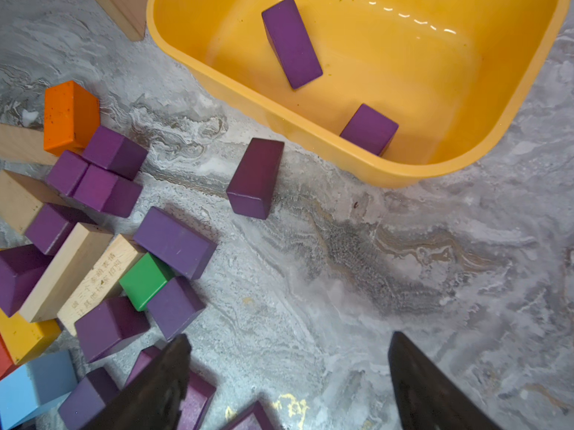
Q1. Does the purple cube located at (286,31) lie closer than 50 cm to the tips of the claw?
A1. Yes.

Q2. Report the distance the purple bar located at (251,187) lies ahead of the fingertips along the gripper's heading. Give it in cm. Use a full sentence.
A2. The gripper's remaining advance to be level with the purple bar located at (251,187) is 11.0 cm.

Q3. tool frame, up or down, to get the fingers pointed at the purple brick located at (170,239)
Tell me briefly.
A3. Go down.

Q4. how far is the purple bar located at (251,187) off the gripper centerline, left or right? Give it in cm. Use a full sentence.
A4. For the fingers to line up with the purple bar located at (251,187), the hand should shift 2.6 cm to the left.

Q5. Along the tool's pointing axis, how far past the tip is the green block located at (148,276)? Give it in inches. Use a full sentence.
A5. Along the tool axis, the green block located at (148,276) sits beyond the tool tip by 3.4 in.

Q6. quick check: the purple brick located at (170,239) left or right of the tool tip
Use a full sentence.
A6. With respect to the fingers, the purple brick located at (170,239) is located on the left.

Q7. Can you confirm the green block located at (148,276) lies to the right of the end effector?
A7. No.

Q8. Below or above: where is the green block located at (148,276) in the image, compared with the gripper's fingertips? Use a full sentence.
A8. The green block located at (148,276) appears above the gripper's fingertips in the image.

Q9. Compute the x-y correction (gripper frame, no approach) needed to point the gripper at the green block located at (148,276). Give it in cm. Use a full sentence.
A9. The gripper should go 10.7 cm to the left and 4.4 cm down.

